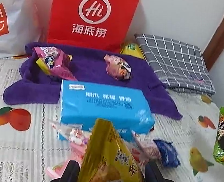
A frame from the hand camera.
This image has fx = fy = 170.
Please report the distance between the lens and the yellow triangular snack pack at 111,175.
7.9 centimeters
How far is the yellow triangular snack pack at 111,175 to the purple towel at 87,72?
36.7 centimeters
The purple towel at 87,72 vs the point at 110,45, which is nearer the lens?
the purple towel at 87,72
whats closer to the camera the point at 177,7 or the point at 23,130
the point at 23,130
